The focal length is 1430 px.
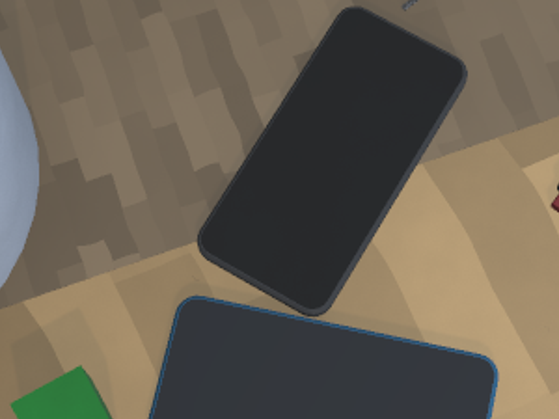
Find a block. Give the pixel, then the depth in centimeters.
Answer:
(64, 416), 61.2 centimeters

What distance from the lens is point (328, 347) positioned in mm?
637

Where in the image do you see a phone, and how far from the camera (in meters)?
[325,403], 0.629 meters

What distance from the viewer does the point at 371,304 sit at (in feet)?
2.14

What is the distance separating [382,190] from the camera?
65.9 cm

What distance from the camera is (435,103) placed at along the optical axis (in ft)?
2.20

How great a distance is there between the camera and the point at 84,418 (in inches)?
24.08
